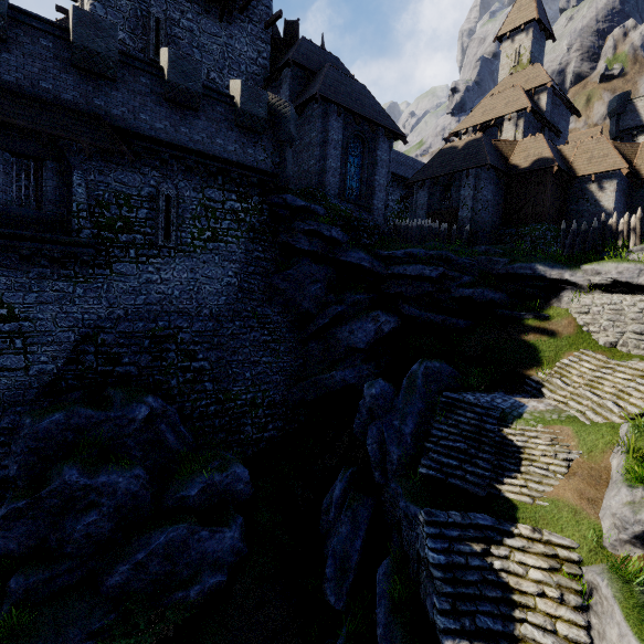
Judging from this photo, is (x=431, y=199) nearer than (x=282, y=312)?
No

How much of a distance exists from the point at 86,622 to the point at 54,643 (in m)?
0.75

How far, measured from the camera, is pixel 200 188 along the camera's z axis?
16.0 meters

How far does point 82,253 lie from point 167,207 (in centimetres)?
376

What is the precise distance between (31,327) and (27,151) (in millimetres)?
6190

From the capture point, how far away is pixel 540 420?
12.9 meters

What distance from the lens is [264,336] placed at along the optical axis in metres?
18.1

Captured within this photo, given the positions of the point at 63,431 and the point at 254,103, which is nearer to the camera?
the point at 63,431

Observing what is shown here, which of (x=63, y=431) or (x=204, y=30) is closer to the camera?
(x=63, y=431)

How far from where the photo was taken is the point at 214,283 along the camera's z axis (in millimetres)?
16822

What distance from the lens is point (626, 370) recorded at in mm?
13771

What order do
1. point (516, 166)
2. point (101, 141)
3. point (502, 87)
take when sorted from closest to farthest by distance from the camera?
point (101, 141)
point (516, 166)
point (502, 87)

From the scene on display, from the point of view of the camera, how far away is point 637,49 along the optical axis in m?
69.6

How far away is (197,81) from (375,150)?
11.1 metres

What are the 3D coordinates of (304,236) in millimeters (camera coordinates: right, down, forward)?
(-880, -4344, 18004)

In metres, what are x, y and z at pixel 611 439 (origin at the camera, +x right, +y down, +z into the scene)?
(9.07, 3.66, 10.87)

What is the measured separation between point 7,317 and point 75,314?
1.94 m

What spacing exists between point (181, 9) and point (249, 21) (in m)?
4.17

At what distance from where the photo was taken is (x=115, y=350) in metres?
14.4

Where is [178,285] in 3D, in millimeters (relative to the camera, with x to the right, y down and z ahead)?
(-6363, -1631, 15863)

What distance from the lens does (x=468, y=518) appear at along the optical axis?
33.2 ft

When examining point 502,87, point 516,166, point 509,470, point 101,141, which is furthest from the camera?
point 502,87

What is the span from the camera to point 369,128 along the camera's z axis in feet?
69.8
